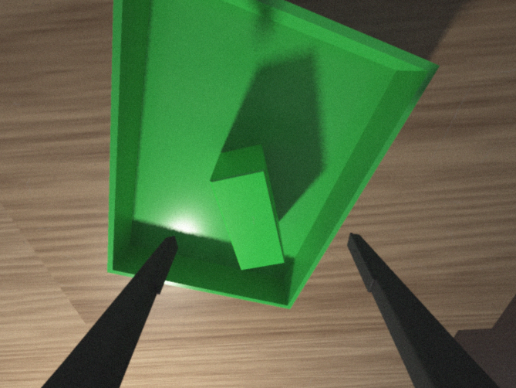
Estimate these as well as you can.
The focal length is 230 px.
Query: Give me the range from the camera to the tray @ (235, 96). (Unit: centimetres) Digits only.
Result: 14.0
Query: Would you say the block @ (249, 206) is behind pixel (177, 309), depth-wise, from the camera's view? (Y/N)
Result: N
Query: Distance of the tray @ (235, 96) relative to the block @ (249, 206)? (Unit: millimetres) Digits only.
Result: 69
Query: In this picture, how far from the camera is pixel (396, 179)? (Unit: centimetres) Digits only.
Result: 17.4
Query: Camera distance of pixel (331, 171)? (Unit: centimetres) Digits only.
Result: 16.7
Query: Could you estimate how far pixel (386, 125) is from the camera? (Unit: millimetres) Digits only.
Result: 132
